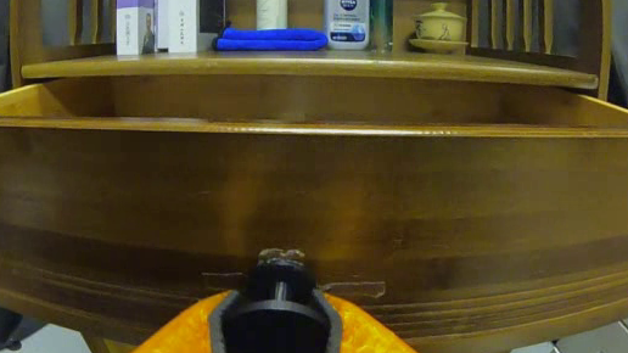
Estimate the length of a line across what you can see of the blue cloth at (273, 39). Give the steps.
True size ≈ 12.9 cm
Endpoints: (218, 39), (325, 39)
Size in pixels = 325 - 218 = 107 px
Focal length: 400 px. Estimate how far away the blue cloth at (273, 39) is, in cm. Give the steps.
Depth = focal length · true size / size in pixels = 400 · 12.9 / 107 = 48.2 cm
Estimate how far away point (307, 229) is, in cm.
14.4
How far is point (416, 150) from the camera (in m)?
0.13
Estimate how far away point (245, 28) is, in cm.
60.6
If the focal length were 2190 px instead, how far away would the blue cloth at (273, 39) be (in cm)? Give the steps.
Depth = focal length · true size / size in pixels = 2190 · 12.9 / 107 = 264.0 cm
